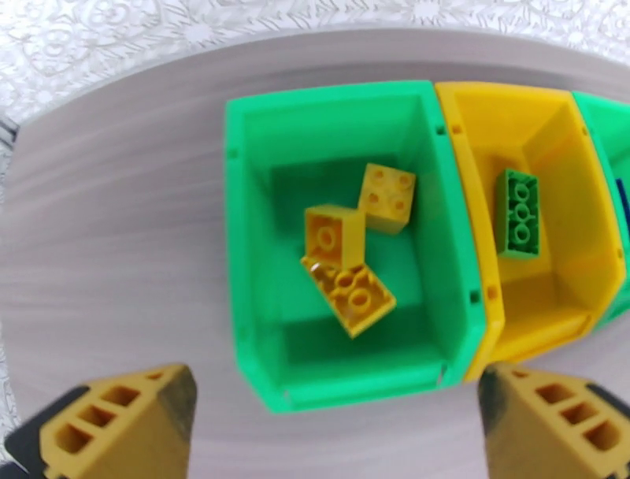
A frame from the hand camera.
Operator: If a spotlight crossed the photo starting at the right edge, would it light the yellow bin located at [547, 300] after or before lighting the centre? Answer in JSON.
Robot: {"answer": "before"}
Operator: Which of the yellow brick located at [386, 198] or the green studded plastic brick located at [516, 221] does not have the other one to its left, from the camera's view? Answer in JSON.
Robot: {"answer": "the yellow brick"}
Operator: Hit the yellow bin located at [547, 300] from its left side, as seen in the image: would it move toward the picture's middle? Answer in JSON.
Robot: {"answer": "no"}
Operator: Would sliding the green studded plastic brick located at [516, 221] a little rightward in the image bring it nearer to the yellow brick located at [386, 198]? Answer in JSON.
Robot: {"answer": "no"}
